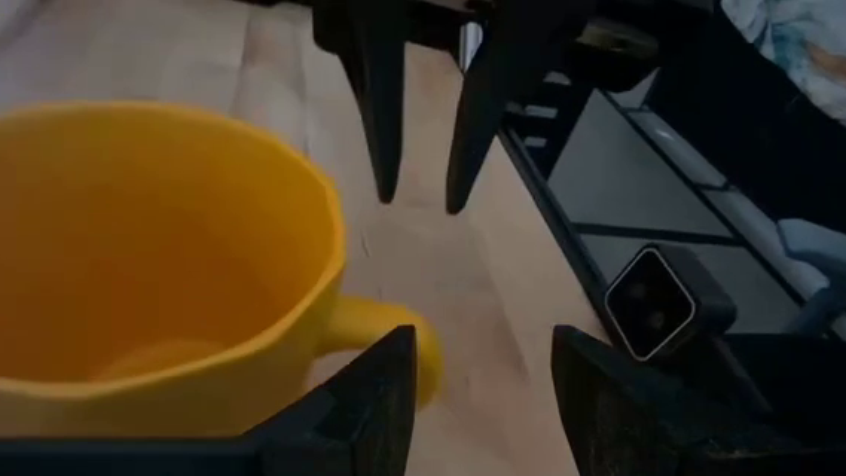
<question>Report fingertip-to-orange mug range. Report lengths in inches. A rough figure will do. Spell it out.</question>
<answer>four inches</answer>
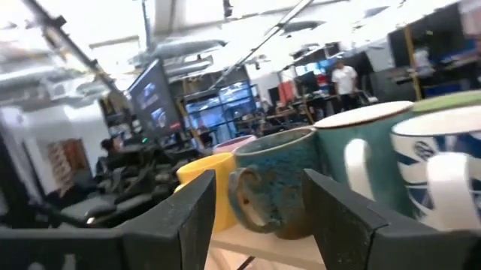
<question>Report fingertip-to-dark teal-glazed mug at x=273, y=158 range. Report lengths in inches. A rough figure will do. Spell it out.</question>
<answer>six inches</answer>
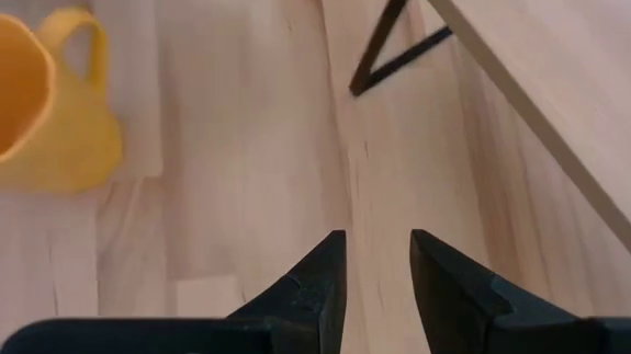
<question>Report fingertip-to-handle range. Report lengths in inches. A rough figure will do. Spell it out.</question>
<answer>nine inches</answer>
